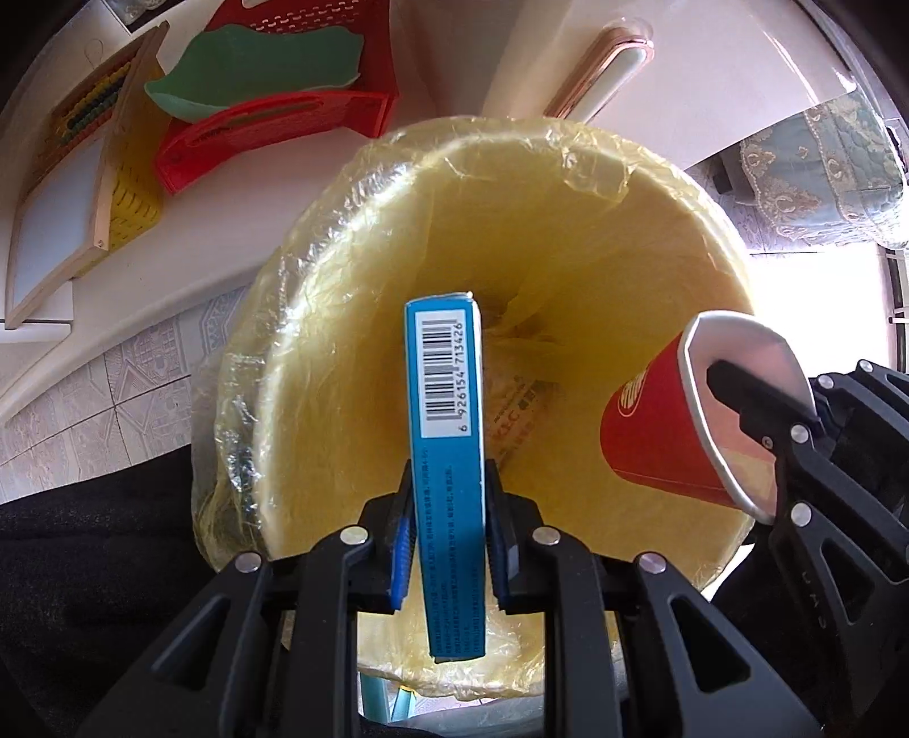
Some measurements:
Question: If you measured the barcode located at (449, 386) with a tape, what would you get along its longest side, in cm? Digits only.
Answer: 3.2

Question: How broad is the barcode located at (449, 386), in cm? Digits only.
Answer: 1.3

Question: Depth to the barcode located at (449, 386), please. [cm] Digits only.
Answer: 8.7

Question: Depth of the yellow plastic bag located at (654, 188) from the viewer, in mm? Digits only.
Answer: 106

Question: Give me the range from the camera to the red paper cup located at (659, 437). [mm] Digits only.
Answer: 91

